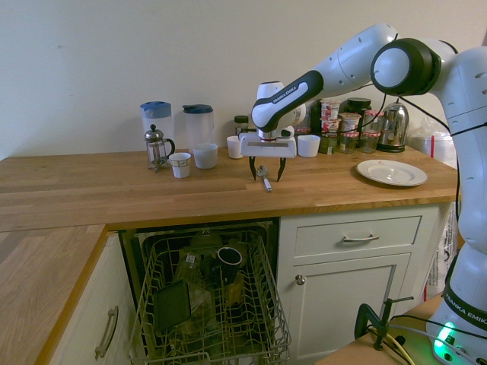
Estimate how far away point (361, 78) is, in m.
0.701
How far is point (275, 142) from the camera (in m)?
1.048
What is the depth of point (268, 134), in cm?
100.9
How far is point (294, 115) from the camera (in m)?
0.907
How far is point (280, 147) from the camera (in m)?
1.050
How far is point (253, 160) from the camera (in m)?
1.092
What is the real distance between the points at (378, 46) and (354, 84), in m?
0.100
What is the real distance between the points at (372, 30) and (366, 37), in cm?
1.8
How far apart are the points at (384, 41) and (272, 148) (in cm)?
49.7
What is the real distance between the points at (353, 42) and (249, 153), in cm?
50.0
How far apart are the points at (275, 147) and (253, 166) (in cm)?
11.0
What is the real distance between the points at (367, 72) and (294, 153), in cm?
41.0
